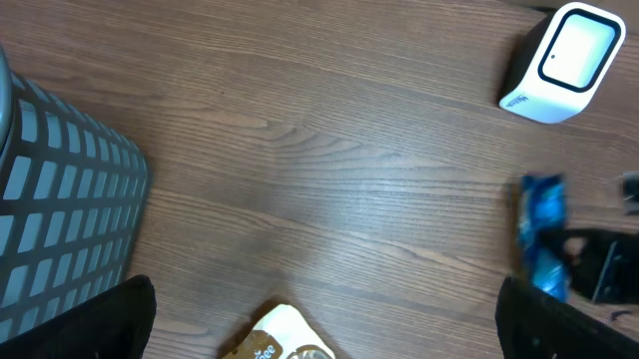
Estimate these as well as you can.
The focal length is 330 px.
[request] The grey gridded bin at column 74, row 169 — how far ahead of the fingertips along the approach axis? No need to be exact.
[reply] 15 cm
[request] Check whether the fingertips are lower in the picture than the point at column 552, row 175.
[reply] yes
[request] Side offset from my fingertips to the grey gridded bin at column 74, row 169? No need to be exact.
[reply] 19 cm to the left
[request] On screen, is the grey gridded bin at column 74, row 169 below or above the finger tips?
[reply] above
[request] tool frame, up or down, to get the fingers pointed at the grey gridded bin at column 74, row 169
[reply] down
